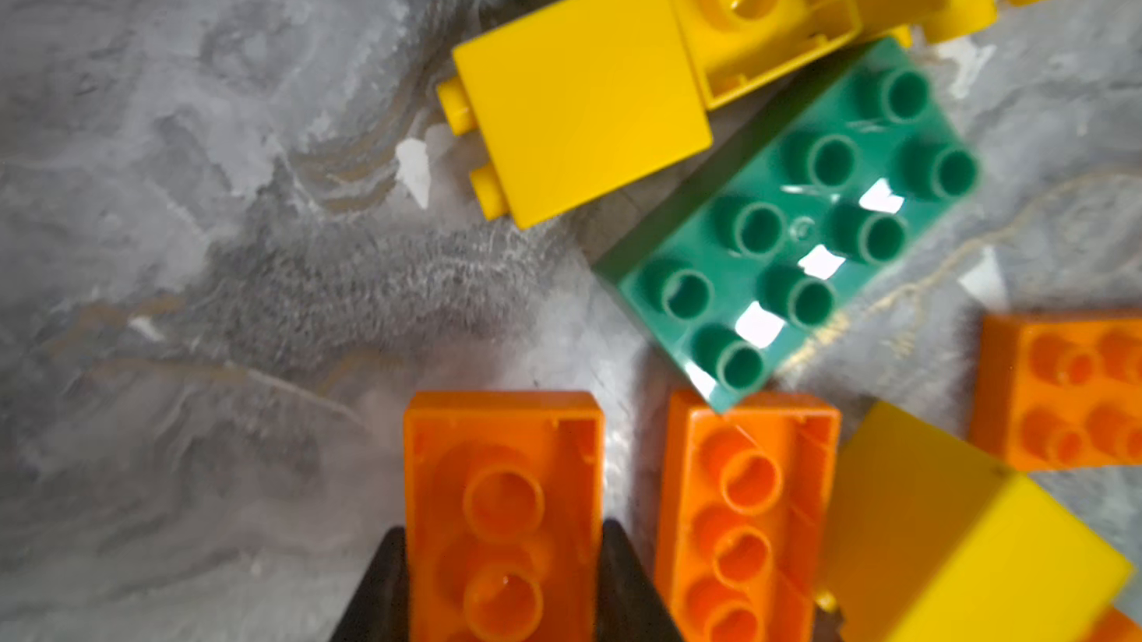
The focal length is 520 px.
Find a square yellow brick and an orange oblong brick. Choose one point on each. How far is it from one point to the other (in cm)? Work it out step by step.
Square yellow brick: pixel (575, 89), depth ≈ 9.3 cm
Orange oblong brick: pixel (502, 453), depth ≈ 8.4 cm
Difference in the image plane ≈ 5.8 cm
Depth difference = 9.3 - 8.4 = 0.9 cm
Distance = √(difference in the image plane² + depth difference²) = √(5.8² + 0.9²) = 5.9 cm
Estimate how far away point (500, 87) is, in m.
0.09
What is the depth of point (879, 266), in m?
0.10
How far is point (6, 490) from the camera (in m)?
0.11
